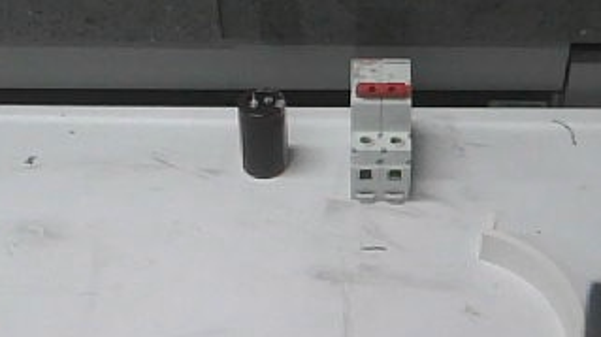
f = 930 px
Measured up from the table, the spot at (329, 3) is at 0.085 m.
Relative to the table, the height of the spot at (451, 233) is 0.000 m.
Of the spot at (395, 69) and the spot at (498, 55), the spot at (498, 55) is lower.
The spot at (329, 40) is 0.057 m above the table.
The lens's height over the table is 0.388 m.
